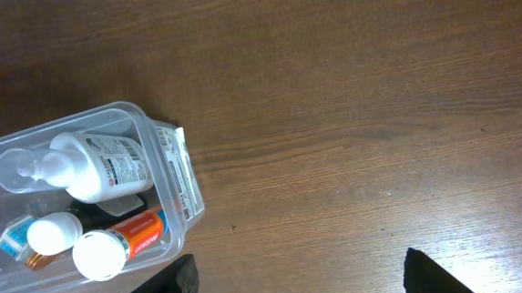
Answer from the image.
Q: remaining fingertip advance to the container located at column 118, row 118? No need to be exact.
A: 16 centimeters.
Q: Move the jaws to point at the container located at column 118, row 118: how far each way? No need to be exact.
A: Left 14 centimeters, up 1 centimeter.
